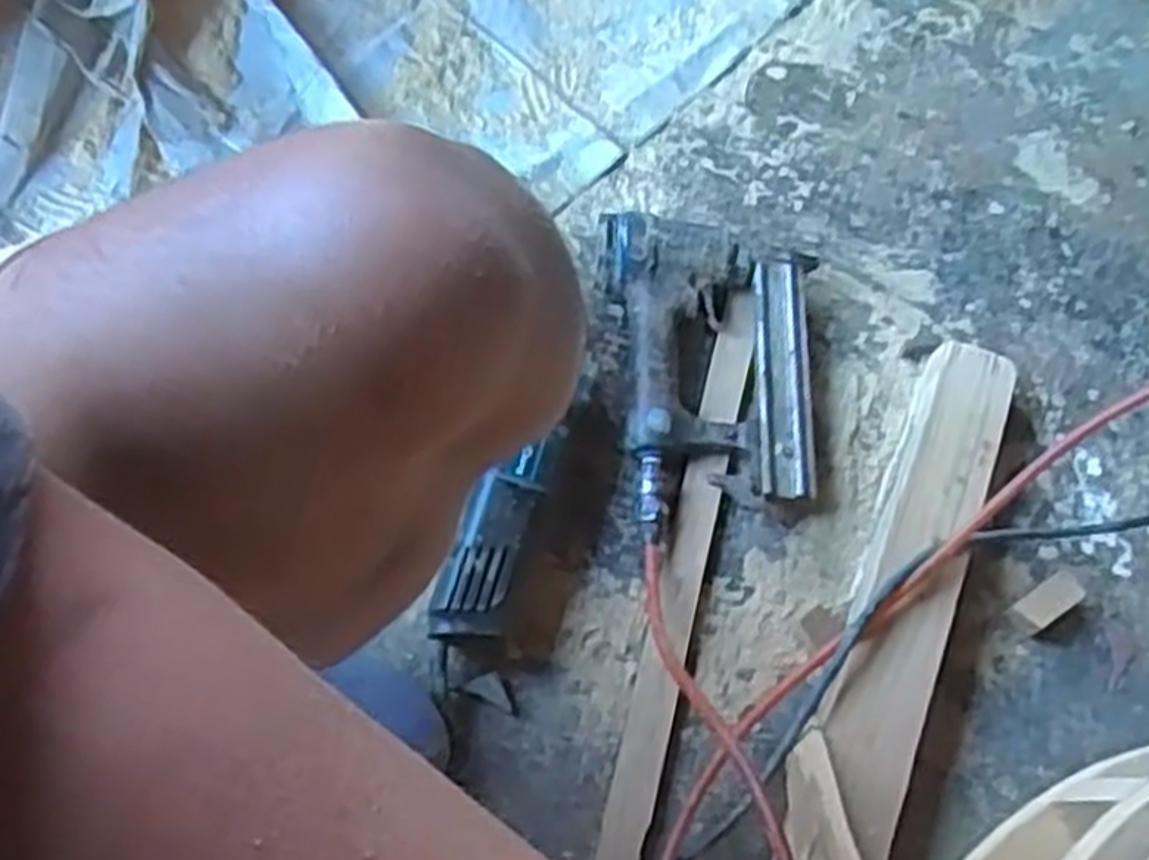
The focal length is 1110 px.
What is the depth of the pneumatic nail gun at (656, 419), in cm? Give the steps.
Edge pixels: (660, 217), (660, 538)
Real size: about 23.5 cm
Size in pixels = 538 - 217 = 321 px
Depth = focal length * real size / size in pixels = 1110 * 23.5 / 321 = 81.3 cm
